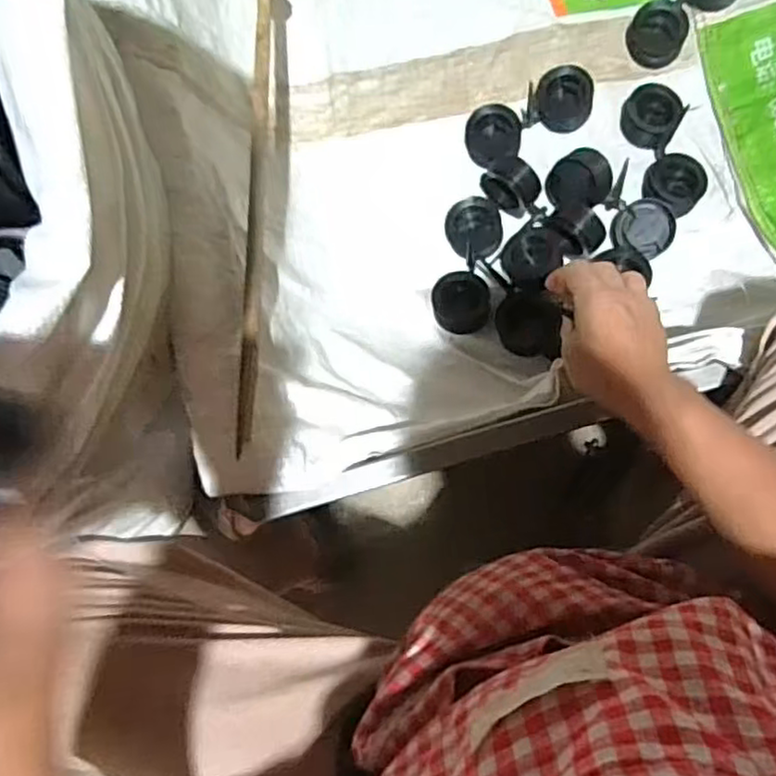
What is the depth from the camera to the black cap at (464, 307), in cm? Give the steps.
Edge pixels: (461, 270), (461, 336)
True size parallel to the image plane ~ 6.8 cm
Apparent size = 336 - 270 = 66 px
Focal length ~ 680 px
Distance from the camera = focal length * true size / apparent size = 680 * 6.8 / 66 = 70.1 cm
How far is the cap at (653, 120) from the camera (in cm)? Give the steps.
Edge pixels: (667, 86), (634, 147)
True size parallel to the image plane ~ 7.3 cm
Apparent size = sqrt((667 - 634)**2 + (147 - 86)**2) = 69 px
Distance from the camera = focal length * true size / apparent size = 680 * 7.3 / 69 = 71.9 cm
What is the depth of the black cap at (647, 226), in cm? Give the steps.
Edge pixels: (609, 229), (676, 229)
True size parallel to the image plane ~ 6.8 cm
Apparent size = 676 - 609 = 67 px
Distance from the camera = focal length * true size / apparent size = 680 * 6.8 / 67 = 69.0 cm
